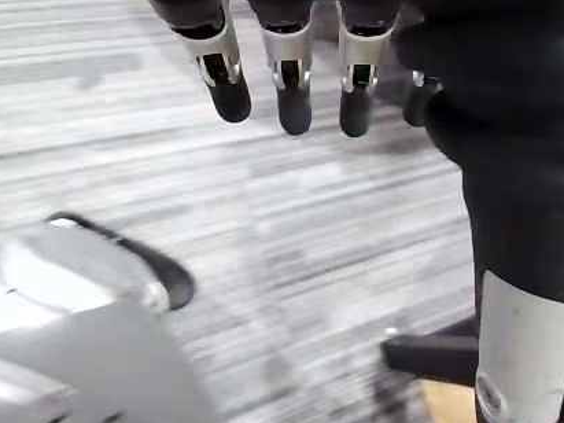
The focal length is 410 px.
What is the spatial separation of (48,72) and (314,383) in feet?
1.920

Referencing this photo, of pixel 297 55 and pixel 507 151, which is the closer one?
pixel 507 151

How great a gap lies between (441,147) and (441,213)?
0.645 m

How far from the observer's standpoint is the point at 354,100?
0.173m

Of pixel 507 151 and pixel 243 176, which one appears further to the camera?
pixel 243 176

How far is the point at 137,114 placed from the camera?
2.139 ft

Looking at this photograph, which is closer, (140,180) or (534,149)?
(534,149)

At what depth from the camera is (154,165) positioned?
2.070ft

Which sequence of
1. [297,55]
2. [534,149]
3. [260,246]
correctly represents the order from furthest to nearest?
[260,246] > [297,55] > [534,149]

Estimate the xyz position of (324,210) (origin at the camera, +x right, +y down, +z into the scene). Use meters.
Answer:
(0.068, -0.001, 0.650)

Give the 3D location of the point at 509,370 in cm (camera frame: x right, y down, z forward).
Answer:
(4.9, 3.4, 8.2)

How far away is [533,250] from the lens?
66 millimetres

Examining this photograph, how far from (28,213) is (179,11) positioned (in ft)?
1.868

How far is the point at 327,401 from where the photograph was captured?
1.849 feet

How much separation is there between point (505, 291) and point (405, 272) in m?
0.583

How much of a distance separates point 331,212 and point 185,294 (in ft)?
0.806

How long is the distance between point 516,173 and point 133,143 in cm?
63.4

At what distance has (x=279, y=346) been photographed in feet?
1.896

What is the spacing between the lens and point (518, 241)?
6.8 cm

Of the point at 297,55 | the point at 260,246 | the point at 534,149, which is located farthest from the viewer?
the point at 260,246

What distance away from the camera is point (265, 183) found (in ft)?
2.130

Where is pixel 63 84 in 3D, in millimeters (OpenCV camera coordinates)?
(-308, -181, 653)

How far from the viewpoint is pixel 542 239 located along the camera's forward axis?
0.064 meters
